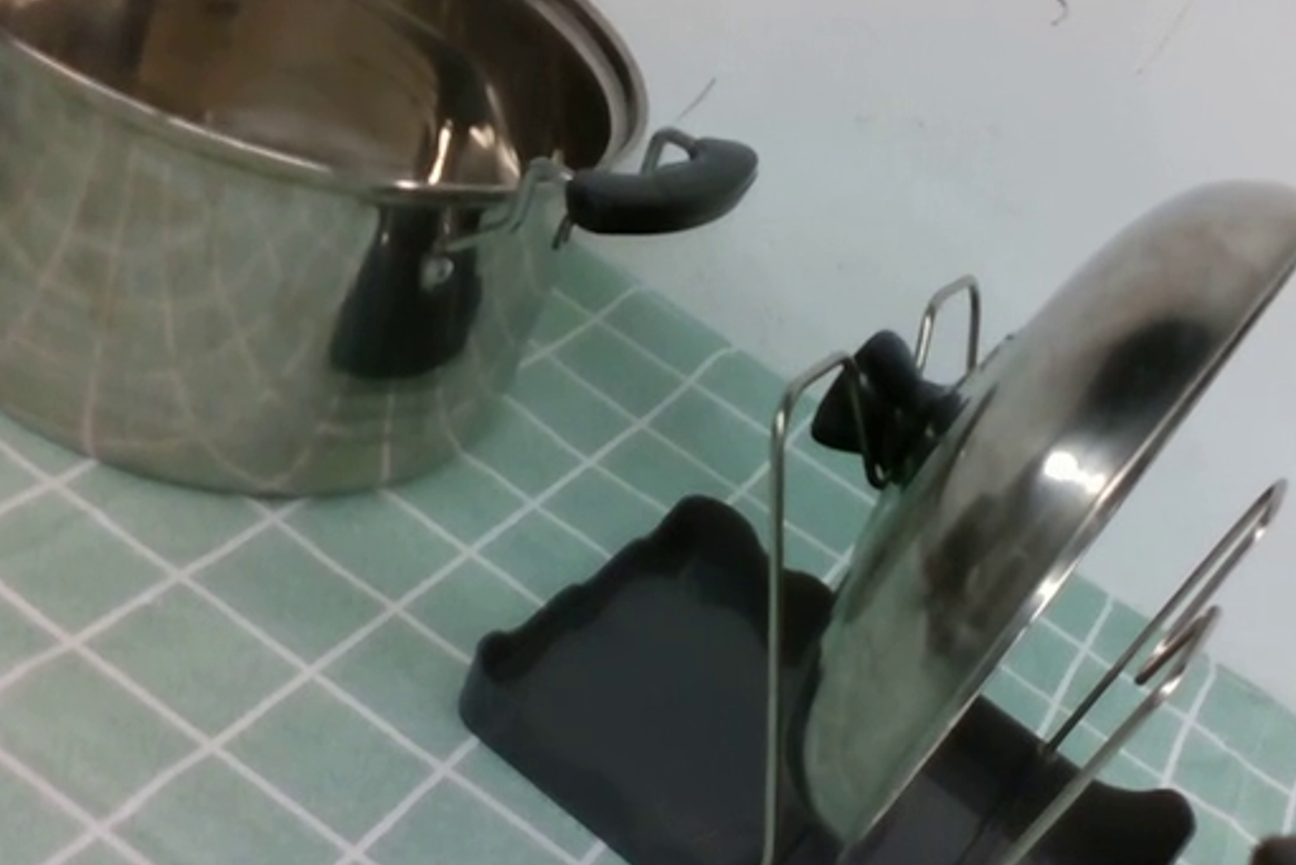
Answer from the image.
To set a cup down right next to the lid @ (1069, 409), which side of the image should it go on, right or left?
Right.

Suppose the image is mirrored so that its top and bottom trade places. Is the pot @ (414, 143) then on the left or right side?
Left.

